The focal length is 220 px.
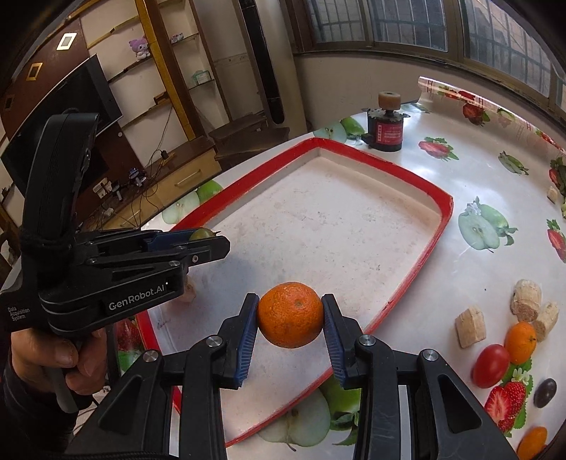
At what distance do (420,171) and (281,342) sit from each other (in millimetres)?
278

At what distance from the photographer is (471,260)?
157mm

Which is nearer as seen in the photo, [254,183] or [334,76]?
[254,183]

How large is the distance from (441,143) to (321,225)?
296 mm

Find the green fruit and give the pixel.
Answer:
(202, 233)

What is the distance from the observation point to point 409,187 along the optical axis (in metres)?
0.210

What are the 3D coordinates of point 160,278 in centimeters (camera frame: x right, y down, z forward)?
(-6.5, 1.7, 9.5)

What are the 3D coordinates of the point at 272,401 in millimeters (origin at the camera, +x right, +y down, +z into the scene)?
(-12, 113, 126)

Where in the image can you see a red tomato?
(495, 365)

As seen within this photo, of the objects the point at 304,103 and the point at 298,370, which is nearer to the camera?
the point at 298,370

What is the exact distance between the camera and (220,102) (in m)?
1.552

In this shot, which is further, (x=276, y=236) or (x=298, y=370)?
(x=276, y=236)

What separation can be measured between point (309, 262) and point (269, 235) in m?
0.053

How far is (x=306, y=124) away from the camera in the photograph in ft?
6.609

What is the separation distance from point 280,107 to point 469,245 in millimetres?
1851

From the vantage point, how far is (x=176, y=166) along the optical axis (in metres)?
1.421

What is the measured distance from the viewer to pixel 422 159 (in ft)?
0.867

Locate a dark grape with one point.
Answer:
(545, 392)

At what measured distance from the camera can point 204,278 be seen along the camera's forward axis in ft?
0.663

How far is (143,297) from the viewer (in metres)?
0.085
